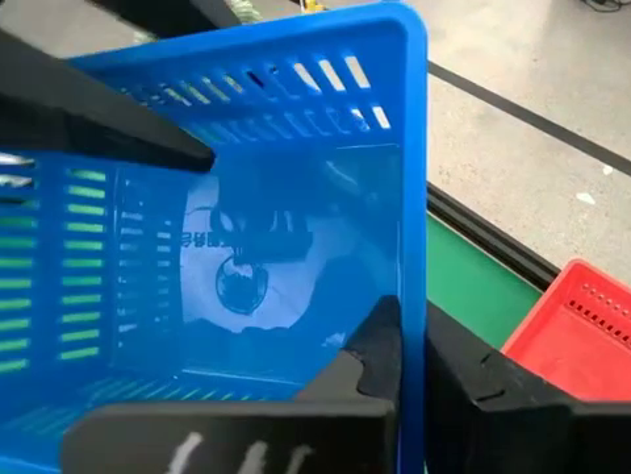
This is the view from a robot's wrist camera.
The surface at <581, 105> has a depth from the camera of 1.64 metres.
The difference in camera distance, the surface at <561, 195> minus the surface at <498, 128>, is -0.22 metres.
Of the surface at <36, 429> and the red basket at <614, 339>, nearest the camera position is the surface at <36, 429>.
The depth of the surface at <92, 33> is 2.42 metres.
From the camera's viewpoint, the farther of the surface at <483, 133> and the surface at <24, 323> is the surface at <483, 133>.
